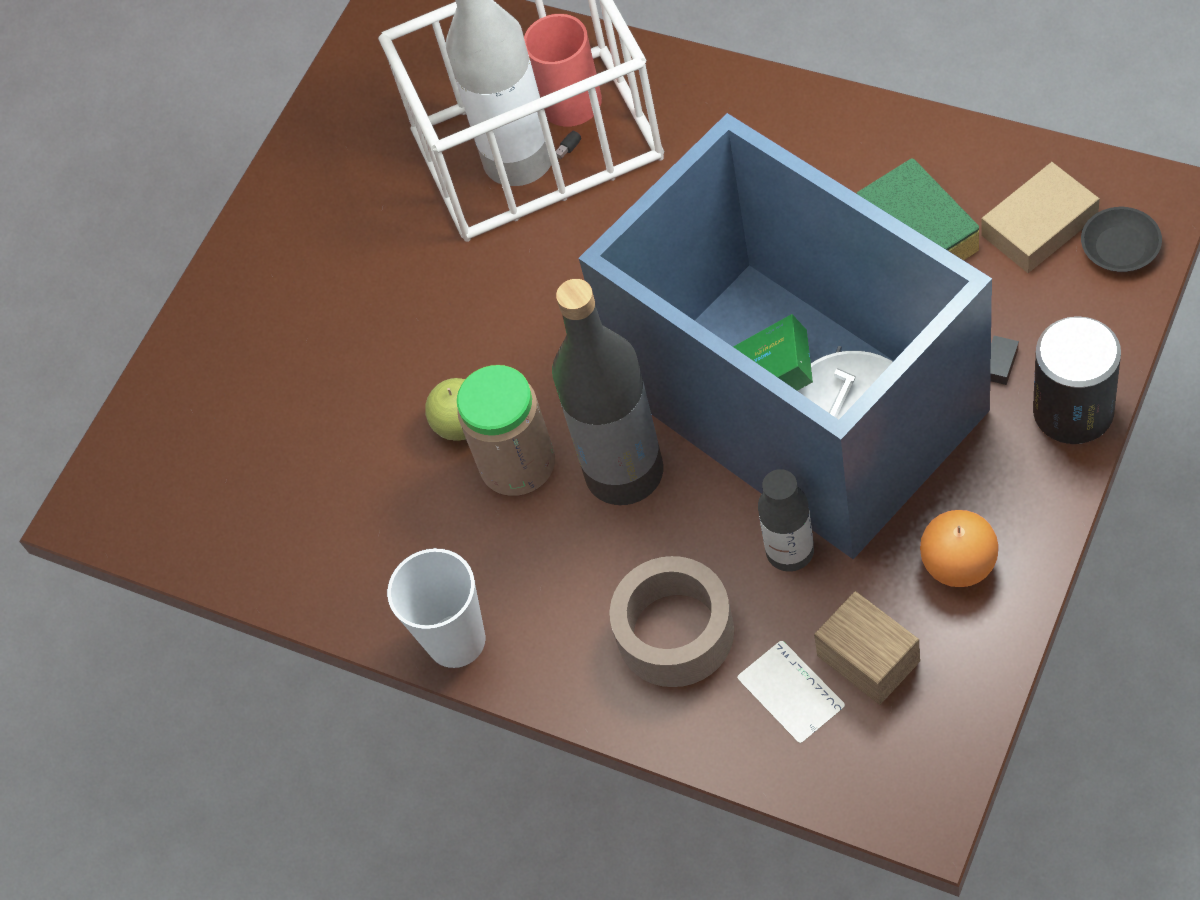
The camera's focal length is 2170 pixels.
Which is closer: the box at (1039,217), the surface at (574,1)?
the box at (1039,217)
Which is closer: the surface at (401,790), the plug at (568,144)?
the plug at (568,144)
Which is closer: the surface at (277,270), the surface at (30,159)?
the surface at (277,270)
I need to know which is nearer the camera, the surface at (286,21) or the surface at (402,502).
the surface at (402,502)
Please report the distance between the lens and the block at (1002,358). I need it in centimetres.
204 centimeters
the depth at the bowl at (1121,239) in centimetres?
210 centimeters
